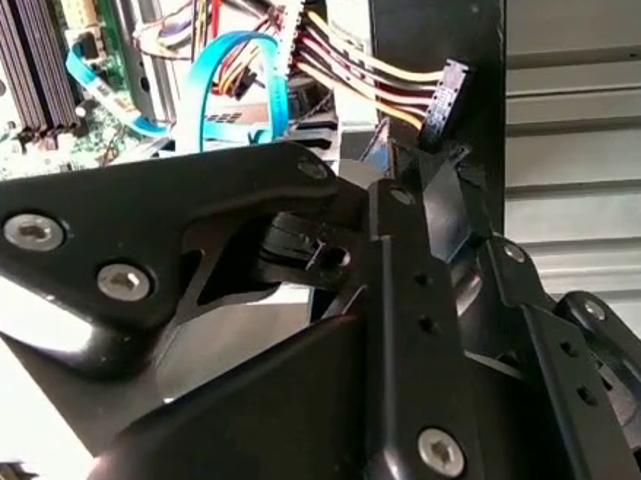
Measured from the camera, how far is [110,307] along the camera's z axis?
0.235ft

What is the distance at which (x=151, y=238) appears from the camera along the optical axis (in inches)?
3.25

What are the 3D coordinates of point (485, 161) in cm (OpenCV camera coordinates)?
(4.9, -2.3, 16.6)

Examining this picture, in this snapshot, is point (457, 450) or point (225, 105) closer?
point (457, 450)

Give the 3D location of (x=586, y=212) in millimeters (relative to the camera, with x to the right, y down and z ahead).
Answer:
(168, -17, 352)

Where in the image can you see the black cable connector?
[450, 101]

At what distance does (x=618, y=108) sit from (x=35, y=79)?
0.338 metres

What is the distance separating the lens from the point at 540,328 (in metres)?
0.095

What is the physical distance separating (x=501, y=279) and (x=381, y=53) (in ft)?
0.246

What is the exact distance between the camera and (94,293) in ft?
0.236

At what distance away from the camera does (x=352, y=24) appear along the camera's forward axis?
0.515ft

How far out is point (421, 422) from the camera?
2.69 inches

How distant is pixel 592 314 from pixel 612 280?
0.958 feet

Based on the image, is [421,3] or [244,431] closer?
[244,431]

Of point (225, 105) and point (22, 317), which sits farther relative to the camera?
point (225, 105)

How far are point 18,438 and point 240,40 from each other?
0.464 ft

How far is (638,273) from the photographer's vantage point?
1.199 ft

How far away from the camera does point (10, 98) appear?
0.354 metres
